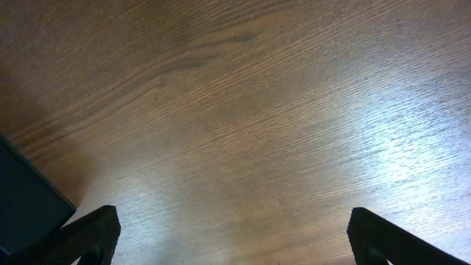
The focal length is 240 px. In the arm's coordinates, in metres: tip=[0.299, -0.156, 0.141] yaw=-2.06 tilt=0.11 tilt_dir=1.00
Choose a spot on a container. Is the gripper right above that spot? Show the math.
Container: at (21, 202)
Spot straight below the gripper: (250, 104)
Error right in the image ~ -0.260 m
Error up in the image ~ -0.118 m
Image right, in the arm's axes = (cos(yaw), sin(yaw)) = (cos(-2.06), sin(-2.06)) = (-0.470, -0.883)
Image up, in the arm's axes = (-sin(yaw), cos(yaw)) = (0.883, -0.470)
Move = error right * image right + error up * image up = -0.260 * (-0.470, -0.883) + (-0.118) * (0.883, -0.470) = (0.018, 0.285) m
New position = tip + move = (0.299, -0.156) + (0.018, 0.285) = (0.317, 0.129) m
Length of the move = sqrt(0.018**2 + 0.285**2) = 0.286 m
Lined up (within 0.02 m)? 0.286 >= 0.02, so no
